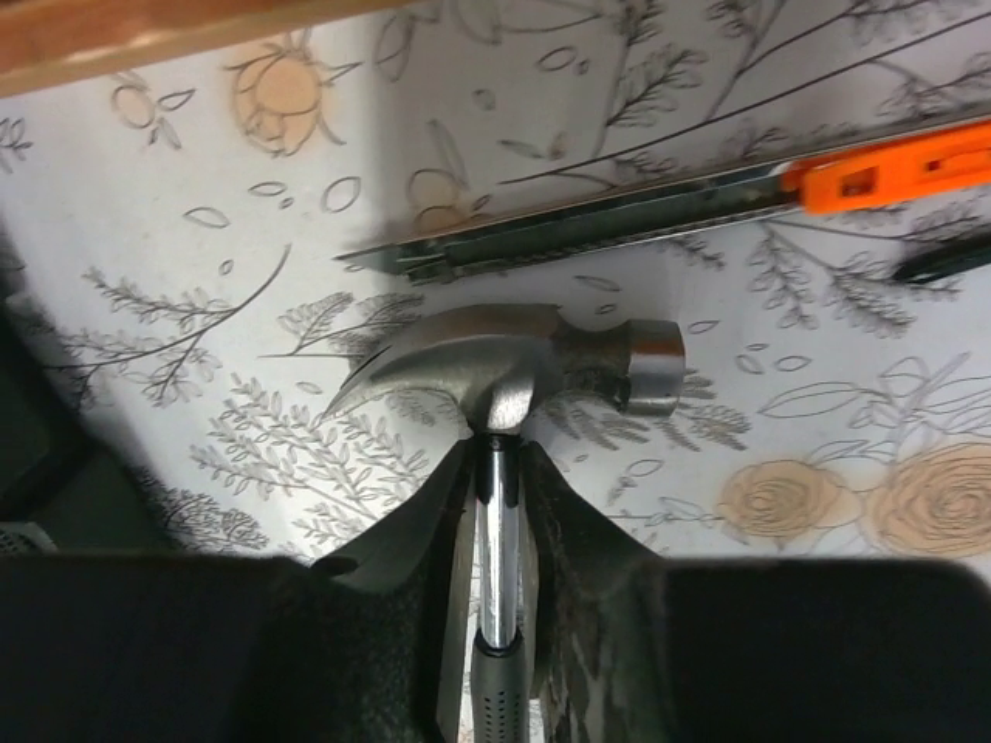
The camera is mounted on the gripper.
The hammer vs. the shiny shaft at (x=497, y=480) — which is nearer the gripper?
shiny shaft
